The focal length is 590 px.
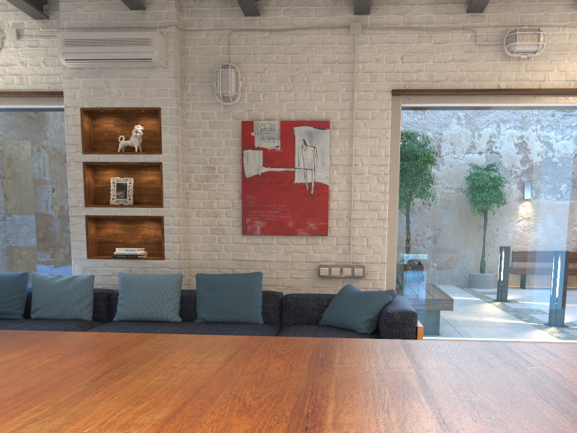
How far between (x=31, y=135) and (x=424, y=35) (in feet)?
11.5

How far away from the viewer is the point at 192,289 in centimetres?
522

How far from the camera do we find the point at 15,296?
4.78 meters

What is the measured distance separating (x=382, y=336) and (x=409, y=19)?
268cm

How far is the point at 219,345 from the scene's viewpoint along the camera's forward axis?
110 cm

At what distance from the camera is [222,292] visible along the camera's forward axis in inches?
180

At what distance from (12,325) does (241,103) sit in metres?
2.56

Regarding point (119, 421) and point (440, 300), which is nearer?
point (119, 421)

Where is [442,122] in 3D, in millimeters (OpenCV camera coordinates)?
(1304, -777, 5124)

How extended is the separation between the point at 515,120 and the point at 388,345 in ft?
14.5

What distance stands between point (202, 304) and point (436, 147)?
237cm

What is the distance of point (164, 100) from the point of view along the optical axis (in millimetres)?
5111

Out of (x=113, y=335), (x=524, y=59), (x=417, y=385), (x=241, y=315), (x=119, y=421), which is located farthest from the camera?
(x=524, y=59)

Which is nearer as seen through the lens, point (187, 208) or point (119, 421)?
point (119, 421)

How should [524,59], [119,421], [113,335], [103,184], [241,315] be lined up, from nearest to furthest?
1. [119,421]
2. [113,335]
3. [241,315]
4. [524,59]
5. [103,184]

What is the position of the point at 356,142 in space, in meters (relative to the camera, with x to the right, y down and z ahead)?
(0.58, -0.61, 5.10)

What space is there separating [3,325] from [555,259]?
4493mm

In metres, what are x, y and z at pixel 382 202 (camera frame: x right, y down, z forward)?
(0.80, -0.11, 5.06)

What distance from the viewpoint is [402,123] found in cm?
516

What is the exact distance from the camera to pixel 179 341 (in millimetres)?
1144

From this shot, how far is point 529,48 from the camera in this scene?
15.9 ft

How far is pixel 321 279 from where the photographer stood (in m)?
5.10

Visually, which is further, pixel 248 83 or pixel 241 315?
pixel 248 83
